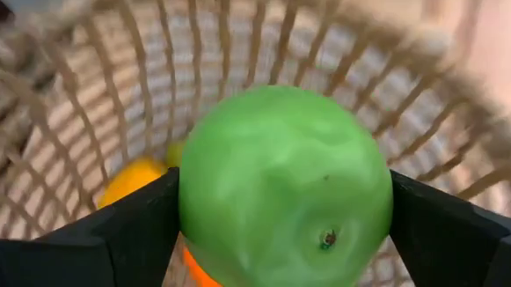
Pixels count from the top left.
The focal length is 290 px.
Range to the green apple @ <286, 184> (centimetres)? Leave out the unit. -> 7.4
